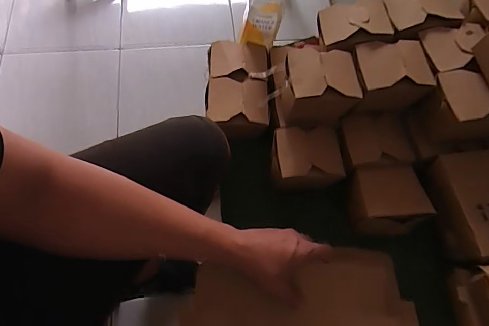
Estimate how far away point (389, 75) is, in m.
0.532
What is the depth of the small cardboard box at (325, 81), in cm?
57.6
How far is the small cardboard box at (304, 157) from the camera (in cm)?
61.0
